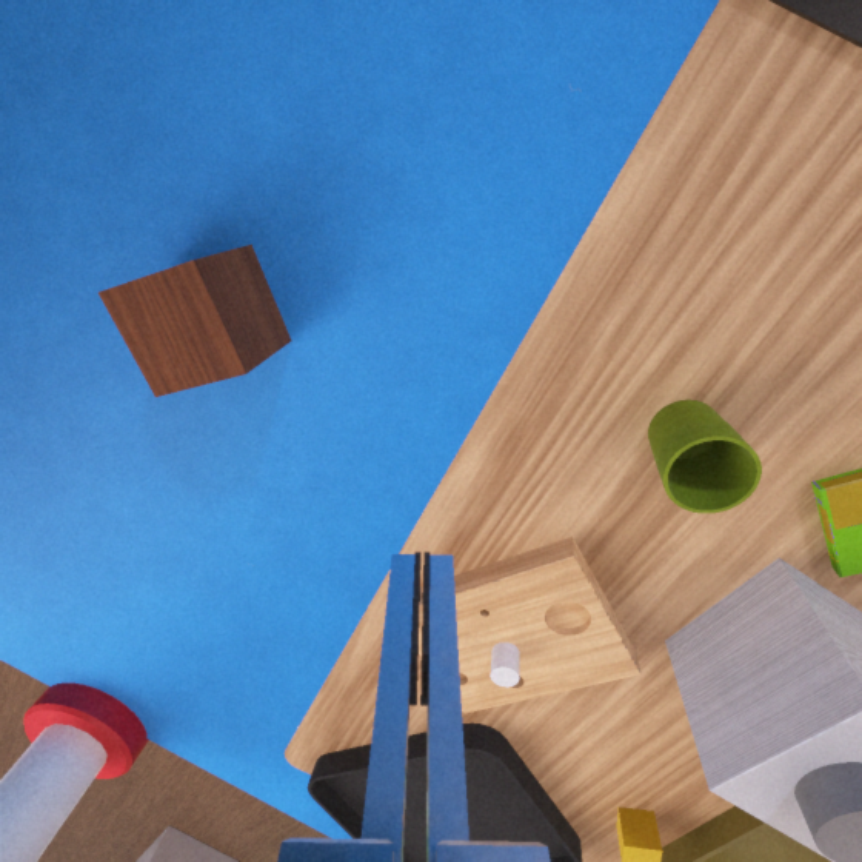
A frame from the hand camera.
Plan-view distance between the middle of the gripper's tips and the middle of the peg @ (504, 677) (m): 0.141
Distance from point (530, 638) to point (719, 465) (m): 0.133
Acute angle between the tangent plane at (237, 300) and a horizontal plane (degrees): 90
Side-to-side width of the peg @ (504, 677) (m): 0.015
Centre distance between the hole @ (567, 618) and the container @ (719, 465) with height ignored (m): 0.112
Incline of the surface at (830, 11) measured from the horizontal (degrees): 0
